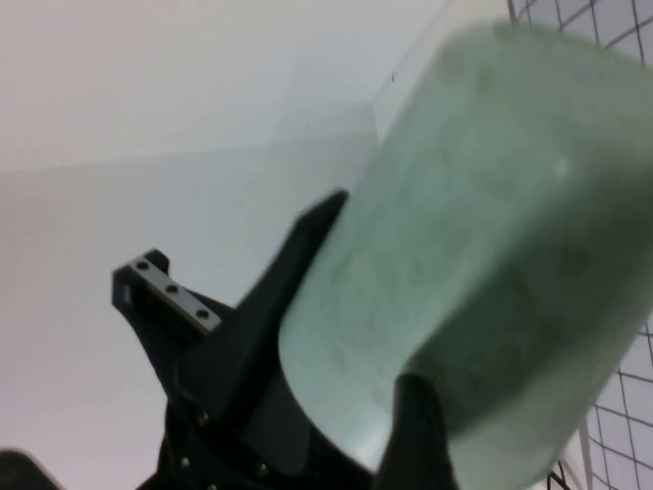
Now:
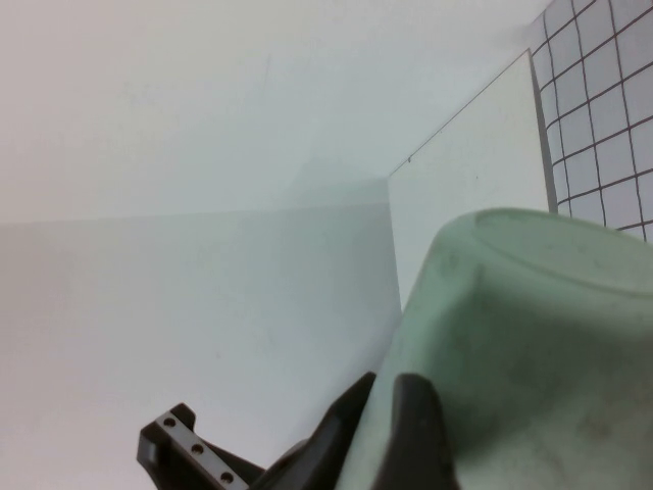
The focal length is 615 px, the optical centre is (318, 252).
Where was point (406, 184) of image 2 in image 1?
[393, 106]
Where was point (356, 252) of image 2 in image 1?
[349, 182]
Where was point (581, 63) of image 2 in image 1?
out of view
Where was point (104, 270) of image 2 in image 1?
[102, 214]
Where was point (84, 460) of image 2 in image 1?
[100, 397]
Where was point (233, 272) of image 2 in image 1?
[228, 209]
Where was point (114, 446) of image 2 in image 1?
[129, 382]
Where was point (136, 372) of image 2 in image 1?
hidden
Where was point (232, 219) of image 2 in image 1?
[223, 157]
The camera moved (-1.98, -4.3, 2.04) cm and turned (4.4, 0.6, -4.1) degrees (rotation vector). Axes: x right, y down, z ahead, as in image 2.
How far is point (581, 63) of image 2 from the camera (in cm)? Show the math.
Same point in image 1: out of view, so can't triangulate
Depth by eye: about 54.5 cm
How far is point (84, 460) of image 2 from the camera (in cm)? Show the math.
Same point in image 1: (100, 397)
Lens distortion: small
Corrected for the turn = (100, 397) rotated by (-4.4, -0.6, 4.1) degrees = (76, 432)
Disparity in y = 432 - 460 = -28 px
Pixels from centre = 432 - 252 = 180 px
Depth = (focal length * move down - pixels from centre * move ahead) / disparity = (615 * (-4.3) - 180 * 2.04) / (-28) = (-2644.5 - 367.2) / (-28) = -3011.7 / (-28) = 107.6 cm
